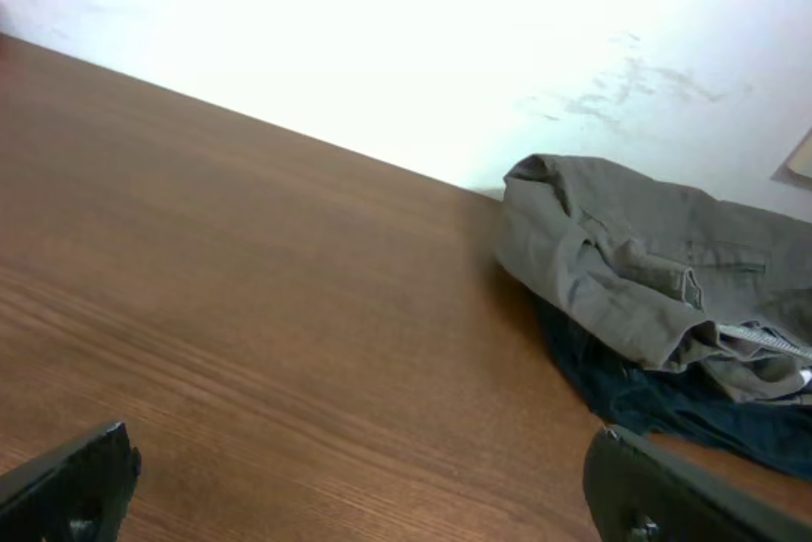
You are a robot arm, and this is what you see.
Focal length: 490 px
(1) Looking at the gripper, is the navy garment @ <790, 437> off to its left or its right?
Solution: Right
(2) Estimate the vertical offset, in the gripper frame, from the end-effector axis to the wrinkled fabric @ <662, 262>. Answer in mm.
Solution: Down 72 mm
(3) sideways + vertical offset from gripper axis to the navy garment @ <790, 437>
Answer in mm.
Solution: Right 309 mm, down 184 mm
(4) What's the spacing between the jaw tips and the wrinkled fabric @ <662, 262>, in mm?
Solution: Approx. 344 mm
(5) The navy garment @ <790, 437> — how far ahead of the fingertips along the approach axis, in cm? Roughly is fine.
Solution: Approx. 20 cm
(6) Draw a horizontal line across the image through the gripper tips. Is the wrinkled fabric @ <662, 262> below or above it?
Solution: Above
